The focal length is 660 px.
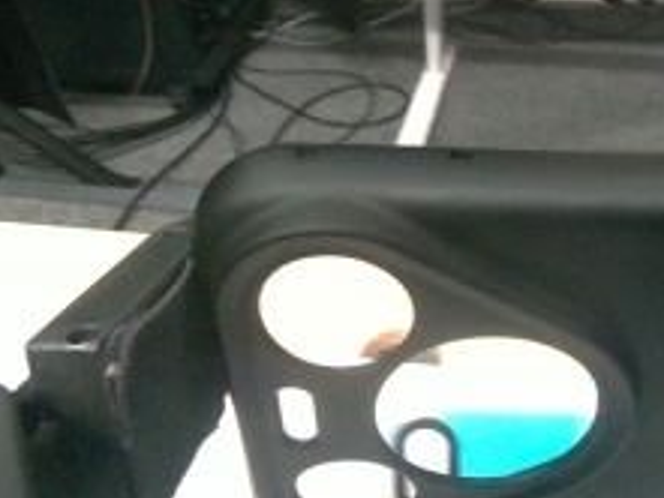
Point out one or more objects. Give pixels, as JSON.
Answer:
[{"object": "black phone case", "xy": [530, 349]}]

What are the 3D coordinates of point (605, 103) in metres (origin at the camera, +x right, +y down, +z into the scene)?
(0.683, -0.364, 1.536)

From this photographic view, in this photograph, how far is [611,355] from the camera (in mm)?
76

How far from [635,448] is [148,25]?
1484 millimetres

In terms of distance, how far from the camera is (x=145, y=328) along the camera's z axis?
75mm

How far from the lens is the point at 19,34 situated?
4.537 feet

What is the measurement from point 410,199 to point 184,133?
1653mm

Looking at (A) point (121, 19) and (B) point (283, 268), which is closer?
(B) point (283, 268)

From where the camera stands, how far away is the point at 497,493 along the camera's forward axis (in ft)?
0.301

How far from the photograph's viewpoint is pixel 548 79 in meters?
1.632

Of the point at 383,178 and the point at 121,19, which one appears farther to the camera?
the point at 121,19

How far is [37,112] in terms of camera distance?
157.4 cm

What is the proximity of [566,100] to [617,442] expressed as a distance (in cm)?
162.8

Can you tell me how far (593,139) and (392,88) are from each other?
537 mm

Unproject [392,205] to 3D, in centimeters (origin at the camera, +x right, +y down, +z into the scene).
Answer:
(0.7, -0.5, 7.3)

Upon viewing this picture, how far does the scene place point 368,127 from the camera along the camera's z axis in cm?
158.5

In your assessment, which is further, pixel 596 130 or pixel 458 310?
pixel 596 130

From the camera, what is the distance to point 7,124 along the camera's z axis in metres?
1.466
